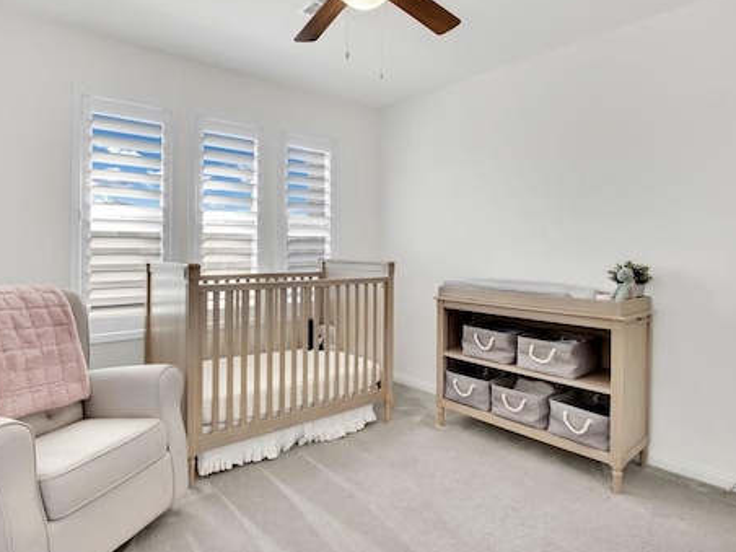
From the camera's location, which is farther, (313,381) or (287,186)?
(287,186)

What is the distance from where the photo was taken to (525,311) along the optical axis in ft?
9.05

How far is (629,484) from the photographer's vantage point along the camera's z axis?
2.52 m

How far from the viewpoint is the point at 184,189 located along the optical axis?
3048mm

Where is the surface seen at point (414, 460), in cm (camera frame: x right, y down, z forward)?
(25, 102, 267)

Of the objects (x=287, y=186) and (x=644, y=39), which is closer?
(x=644, y=39)

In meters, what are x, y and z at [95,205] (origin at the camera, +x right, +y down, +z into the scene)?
(-1.65, -0.42, 2.67)

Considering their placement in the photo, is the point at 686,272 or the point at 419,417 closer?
the point at 686,272

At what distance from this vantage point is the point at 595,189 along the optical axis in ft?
9.70

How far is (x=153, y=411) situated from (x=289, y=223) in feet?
6.68

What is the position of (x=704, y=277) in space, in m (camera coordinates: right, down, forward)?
(1.71, 0.00, 2.55)

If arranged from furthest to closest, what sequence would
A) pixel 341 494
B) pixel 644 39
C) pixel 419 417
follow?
pixel 419 417
pixel 644 39
pixel 341 494

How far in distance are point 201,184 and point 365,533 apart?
2.35 m

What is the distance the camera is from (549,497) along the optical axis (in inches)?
92.1

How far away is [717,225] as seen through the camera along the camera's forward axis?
8.22ft

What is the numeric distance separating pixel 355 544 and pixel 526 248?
7.20ft

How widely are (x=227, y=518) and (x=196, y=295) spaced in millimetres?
1006

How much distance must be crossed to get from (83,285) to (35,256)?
302 millimetres

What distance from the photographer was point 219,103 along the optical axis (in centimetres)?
323

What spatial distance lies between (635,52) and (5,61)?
3505mm

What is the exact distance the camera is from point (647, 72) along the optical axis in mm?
2701

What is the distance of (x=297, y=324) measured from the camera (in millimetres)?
2776

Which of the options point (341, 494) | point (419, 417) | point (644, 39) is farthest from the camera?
point (419, 417)
